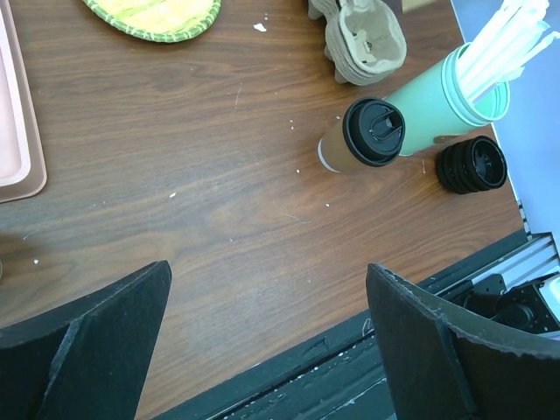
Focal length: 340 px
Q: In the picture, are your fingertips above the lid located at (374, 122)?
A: No.
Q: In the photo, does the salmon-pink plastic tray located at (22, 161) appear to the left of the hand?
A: Yes.
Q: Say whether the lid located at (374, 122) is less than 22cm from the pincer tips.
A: No.
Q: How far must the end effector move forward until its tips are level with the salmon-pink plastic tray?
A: The salmon-pink plastic tray is 16.6cm ahead.
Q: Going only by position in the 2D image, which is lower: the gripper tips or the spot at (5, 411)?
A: The spot at (5, 411) is lower in the 2D image.
